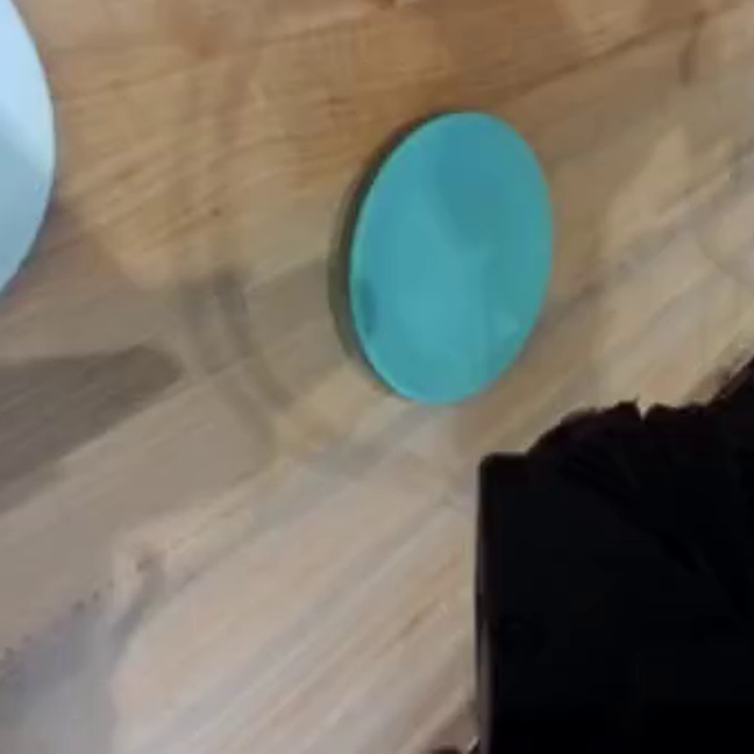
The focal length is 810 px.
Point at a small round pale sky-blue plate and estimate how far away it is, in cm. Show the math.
Position in the image: (450, 243)
Opposite edges: (450, 114), (450, 401)
Size in pixels = 401 - 114 = 287 px
Actual size ≈ 11.3 cm
Distance = focal length × actual size / size in pixels = 810 × 11.3 / 287 = 31.9 cm
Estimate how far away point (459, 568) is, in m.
0.381
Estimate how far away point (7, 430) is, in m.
0.215
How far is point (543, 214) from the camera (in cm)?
35.5
